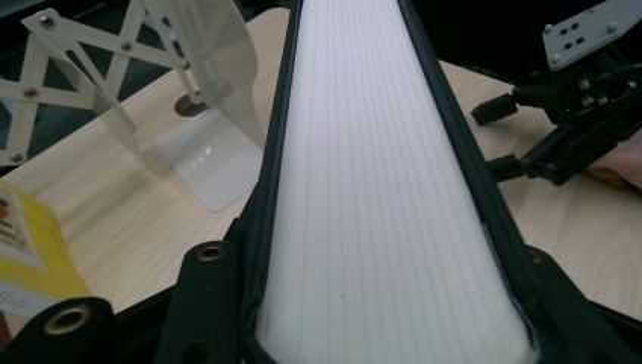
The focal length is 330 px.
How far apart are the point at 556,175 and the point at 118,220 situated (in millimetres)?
391

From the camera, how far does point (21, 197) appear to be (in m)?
0.291

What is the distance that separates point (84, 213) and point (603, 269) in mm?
469

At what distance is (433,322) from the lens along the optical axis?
0.212 feet

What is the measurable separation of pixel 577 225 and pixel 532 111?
5.76 inches

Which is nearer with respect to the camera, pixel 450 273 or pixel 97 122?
pixel 450 273

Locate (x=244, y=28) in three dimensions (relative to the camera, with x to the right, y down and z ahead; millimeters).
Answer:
(-53, -106, 227)

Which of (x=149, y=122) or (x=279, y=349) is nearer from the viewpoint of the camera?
(x=279, y=349)

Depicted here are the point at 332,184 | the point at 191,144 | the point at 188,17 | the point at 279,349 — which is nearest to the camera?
the point at 279,349

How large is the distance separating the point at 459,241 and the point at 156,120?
16.07 inches

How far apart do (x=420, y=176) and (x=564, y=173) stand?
244 millimetres

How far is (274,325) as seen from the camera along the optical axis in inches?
2.56

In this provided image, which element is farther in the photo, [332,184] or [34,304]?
[34,304]

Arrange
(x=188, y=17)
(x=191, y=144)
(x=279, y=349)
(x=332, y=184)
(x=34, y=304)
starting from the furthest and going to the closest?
1. (x=191, y=144)
2. (x=188, y=17)
3. (x=34, y=304)
4. (x=332, y=184)
5. (x=279, y=349)

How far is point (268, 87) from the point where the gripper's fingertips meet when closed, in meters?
0.346

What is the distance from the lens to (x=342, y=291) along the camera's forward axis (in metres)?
0.068

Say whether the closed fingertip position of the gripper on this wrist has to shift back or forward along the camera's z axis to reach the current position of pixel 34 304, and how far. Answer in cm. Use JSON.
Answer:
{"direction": "forward", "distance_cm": 8.9}

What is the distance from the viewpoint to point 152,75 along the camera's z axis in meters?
1.494

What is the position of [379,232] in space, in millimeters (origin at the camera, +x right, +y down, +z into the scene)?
(14, 12, 77)

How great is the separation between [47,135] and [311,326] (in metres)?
1.646

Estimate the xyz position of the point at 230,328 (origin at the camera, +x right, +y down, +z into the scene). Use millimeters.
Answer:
(-15, 24, 55)

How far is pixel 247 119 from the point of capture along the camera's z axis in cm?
33.8

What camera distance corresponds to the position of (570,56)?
230 millimetres

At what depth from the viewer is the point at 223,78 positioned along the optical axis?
0.317m

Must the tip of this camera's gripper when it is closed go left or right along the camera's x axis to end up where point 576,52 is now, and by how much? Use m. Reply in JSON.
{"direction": "right", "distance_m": 0.169}

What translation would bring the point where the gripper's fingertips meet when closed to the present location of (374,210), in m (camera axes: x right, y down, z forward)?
(0.004, -0.001, -0.033)

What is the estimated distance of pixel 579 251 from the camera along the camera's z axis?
274 mm
